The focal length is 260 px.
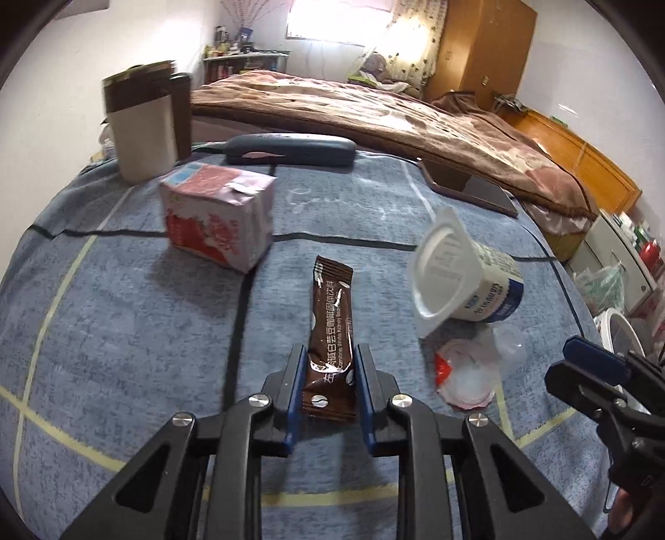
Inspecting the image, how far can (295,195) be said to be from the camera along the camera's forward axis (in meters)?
0.211

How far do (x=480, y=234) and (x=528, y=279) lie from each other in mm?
68

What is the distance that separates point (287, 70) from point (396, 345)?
282.4cm

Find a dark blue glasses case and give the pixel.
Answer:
(290, 149)

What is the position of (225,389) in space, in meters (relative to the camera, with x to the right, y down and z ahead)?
(-0.049, 0.049, 0.107)

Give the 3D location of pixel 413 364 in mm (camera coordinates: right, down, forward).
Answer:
(46, 42, 132)

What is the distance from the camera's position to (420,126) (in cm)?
78.0

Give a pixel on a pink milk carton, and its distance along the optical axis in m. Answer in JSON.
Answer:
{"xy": [218, 216], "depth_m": 0.125}

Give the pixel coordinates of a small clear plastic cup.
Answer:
[505, 341]

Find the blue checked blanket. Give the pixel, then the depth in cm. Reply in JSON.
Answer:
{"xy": [125, 316], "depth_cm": 11.7}

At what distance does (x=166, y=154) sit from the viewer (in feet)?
0.661

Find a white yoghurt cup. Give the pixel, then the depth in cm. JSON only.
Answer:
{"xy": [461, 276], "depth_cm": 12.0}

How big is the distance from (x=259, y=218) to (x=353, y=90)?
151.8cm

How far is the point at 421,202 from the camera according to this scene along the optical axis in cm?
23.9

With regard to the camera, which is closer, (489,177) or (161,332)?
(161,332)

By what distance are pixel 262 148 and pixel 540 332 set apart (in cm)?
31.8

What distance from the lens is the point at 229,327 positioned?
5.06 inches

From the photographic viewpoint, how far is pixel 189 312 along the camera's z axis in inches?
5.09

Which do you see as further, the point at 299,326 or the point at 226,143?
the point at 226,143

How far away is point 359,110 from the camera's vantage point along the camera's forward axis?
76.6 centimetres

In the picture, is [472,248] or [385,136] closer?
[472,248]

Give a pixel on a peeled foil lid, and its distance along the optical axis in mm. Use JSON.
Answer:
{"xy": [463, 375], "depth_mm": 129}

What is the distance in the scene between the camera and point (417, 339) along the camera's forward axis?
0.143 meters
